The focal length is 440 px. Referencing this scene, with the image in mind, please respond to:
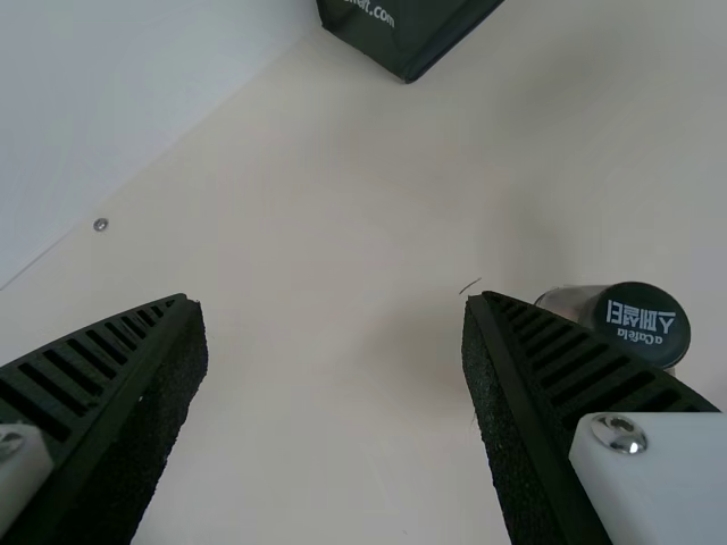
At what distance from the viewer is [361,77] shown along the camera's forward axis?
455mm

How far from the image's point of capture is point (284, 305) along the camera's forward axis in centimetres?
38.3

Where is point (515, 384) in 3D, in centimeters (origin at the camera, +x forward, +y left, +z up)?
(8.6, -2.9, -2.3)

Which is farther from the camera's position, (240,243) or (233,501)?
(240,243)

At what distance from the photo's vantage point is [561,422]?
7.6 cm

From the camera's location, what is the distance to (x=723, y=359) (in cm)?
32.3

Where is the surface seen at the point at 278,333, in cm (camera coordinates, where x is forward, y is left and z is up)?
(37.6, 7.2, -5.7)

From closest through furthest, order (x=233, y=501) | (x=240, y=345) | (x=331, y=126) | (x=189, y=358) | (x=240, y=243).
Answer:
1. (x=189, y=358)
2. (x=233, y=501)
3. (x=240, y=345)
4. (x=240, y=243)
5. (x=331, y=126)

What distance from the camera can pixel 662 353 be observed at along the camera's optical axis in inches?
7.07

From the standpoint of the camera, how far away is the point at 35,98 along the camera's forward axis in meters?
0.344

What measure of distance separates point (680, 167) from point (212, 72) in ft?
1.444

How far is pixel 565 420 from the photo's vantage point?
0.077 m

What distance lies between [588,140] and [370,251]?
0.222m

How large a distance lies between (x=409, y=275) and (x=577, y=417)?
30.1cm

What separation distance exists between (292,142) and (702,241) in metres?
0.369

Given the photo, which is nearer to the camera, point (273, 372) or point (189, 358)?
point (189, 358)

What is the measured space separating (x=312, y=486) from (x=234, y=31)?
1.354ft

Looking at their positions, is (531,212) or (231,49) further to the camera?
(231,49)

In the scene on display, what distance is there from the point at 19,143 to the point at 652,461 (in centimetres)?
45.3

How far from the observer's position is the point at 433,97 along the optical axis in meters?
0.435

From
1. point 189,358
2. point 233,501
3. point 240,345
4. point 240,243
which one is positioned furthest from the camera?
point 240,243

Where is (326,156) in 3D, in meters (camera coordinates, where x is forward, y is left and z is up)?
(0.429, 0.036, 0.106)

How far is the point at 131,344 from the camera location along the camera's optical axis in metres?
0.097
